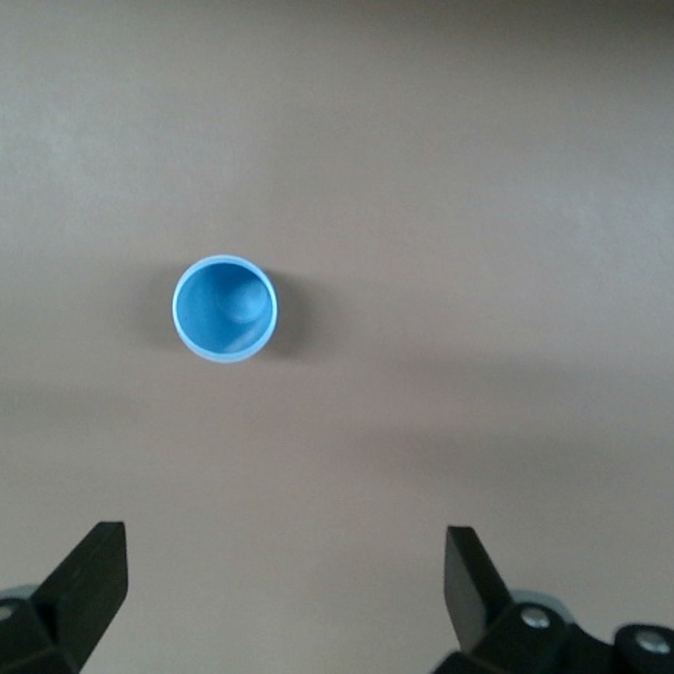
How far vertically does the light-blue cup at (225, 298) sit from the gripper's forward line, in the gripper's own frame?
Answer:
58 mm up
Is the light-blue cup at (225, 298) sitting left or right of the fingertips?
Answer:
left
Is the light-blue cup at (225, 298) beyond where the jaws end up after a 200 mm advance along their pointing direction?
Answer:
yes
